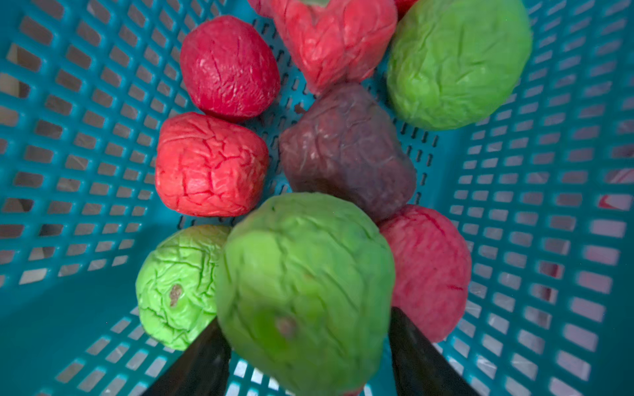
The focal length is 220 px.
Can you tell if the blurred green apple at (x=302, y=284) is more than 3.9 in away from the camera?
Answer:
No
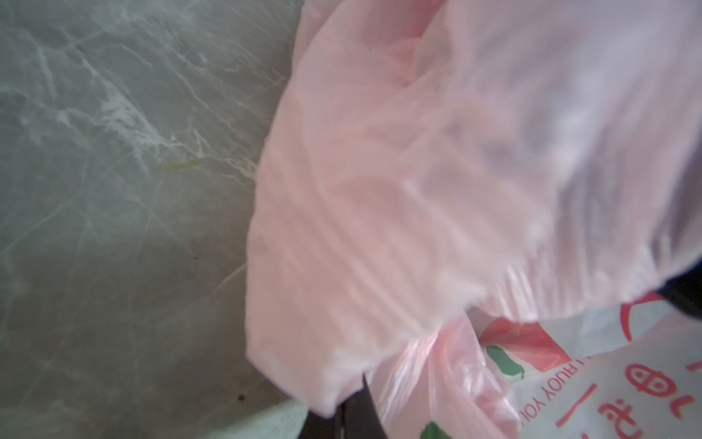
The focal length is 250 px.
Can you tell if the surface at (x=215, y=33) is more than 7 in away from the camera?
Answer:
No
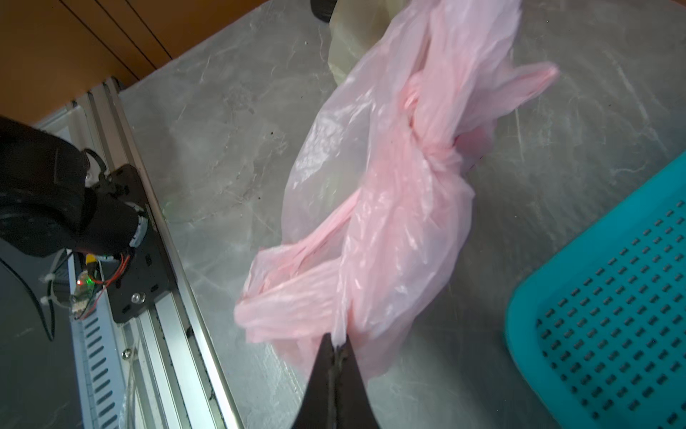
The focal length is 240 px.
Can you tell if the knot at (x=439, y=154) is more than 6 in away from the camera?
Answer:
No
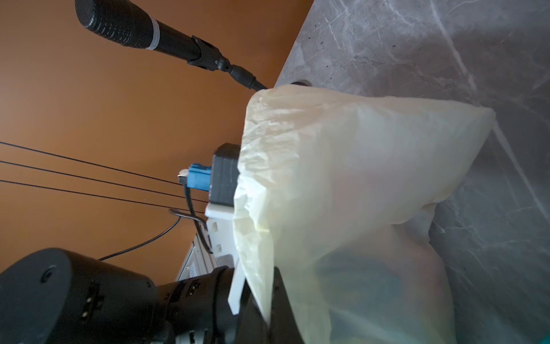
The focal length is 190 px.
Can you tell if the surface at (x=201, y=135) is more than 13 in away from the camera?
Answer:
Yes
